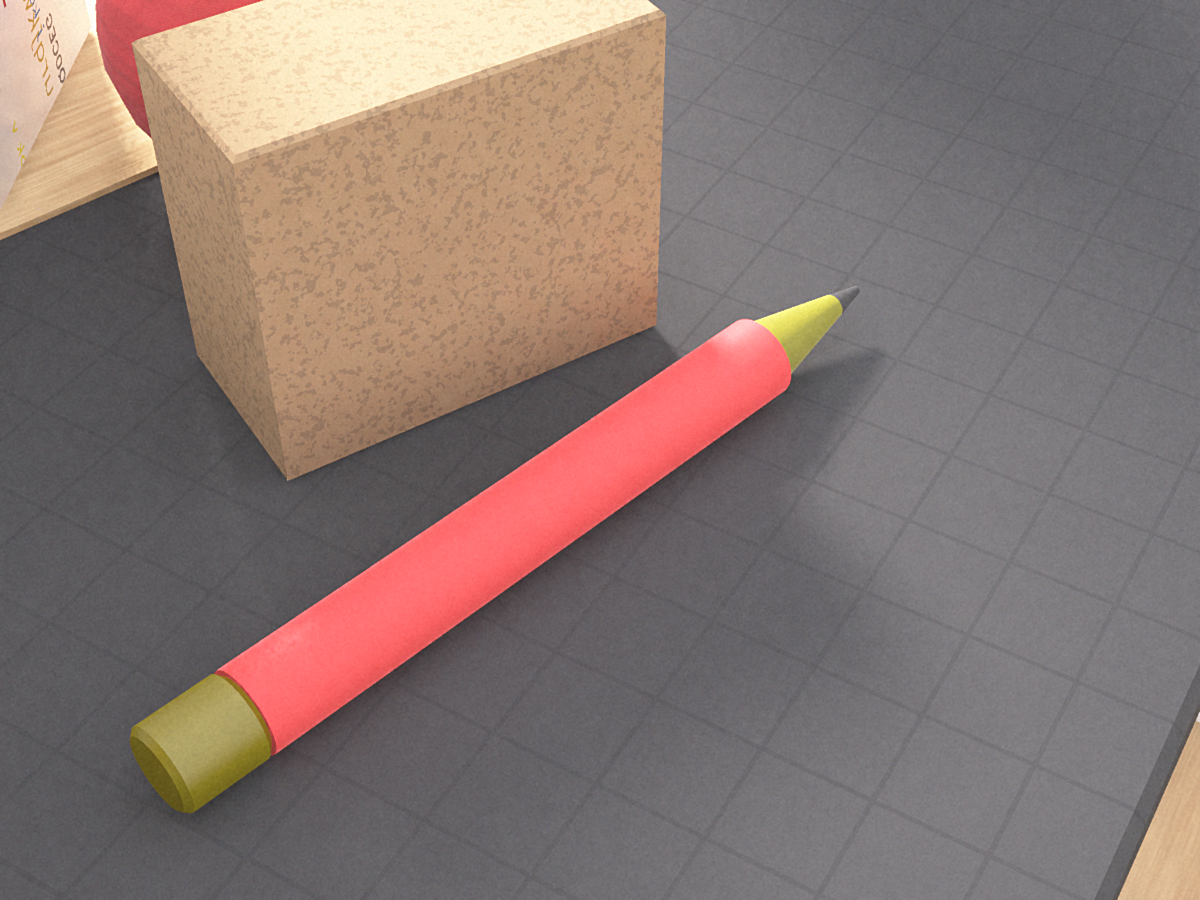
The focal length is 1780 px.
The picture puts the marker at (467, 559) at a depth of 26 cm.
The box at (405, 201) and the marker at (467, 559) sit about 5 cm from each other.
